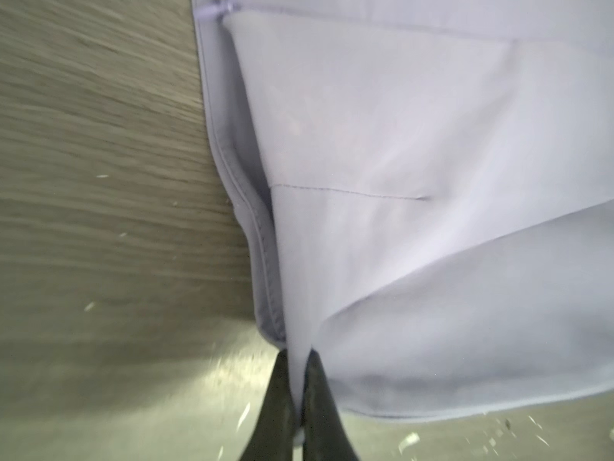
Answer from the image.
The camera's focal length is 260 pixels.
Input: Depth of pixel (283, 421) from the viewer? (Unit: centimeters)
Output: 6.4 cm.
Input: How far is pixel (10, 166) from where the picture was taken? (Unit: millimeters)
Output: About 83 mm.
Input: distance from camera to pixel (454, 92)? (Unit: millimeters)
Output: The depth is 122 mm.
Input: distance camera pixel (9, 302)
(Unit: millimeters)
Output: Approximately 85 mm.
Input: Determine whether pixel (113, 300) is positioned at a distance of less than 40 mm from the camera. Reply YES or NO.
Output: NO.
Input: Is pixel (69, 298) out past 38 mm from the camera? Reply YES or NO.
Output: YES.
